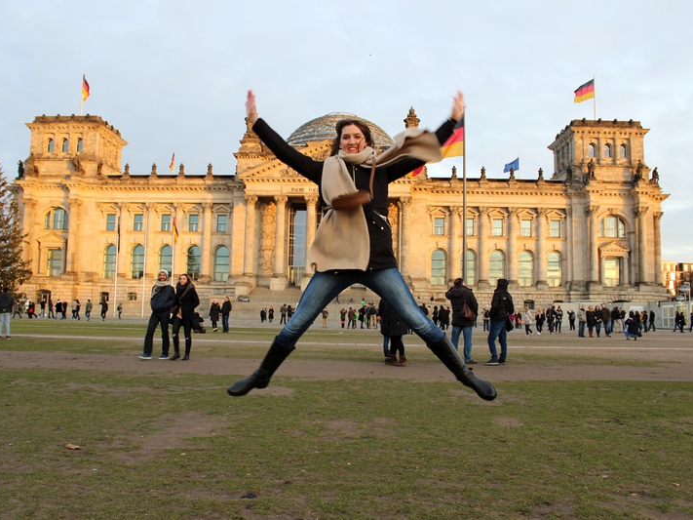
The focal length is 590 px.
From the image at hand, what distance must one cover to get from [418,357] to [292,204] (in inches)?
2053

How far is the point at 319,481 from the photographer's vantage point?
4.52 meters

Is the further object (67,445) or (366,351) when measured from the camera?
(366,351)

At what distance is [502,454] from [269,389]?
448 cm

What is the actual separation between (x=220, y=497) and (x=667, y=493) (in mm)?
3207

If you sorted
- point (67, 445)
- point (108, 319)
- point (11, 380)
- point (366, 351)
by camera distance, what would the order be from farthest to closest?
point (108, 319) → point (366, 351) → point (11, 380) → point (67, 445)

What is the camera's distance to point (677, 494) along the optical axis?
431cm

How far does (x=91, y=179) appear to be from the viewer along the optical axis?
66.7 m

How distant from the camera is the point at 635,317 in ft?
89.7

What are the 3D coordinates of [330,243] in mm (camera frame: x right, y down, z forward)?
(-114, -120, 4307)

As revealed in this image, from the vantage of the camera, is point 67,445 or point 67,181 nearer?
point 67,445

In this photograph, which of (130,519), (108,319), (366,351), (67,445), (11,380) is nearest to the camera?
(130,519)

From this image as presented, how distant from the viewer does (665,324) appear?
162 feet

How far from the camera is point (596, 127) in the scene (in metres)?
68.1

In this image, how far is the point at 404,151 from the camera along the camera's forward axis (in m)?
4.46

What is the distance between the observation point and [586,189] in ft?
215

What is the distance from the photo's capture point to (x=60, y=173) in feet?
220

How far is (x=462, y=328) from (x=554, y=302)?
45.8 metres

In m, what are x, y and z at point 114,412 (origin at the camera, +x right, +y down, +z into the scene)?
(-2.80, 1.84, 7.13)

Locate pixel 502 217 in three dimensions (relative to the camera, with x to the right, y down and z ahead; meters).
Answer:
(17.64, -4.85, 67.38)

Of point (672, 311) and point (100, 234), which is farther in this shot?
point (100, 234)

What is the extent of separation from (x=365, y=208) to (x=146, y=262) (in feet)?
214

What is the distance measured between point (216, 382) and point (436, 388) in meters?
3.60
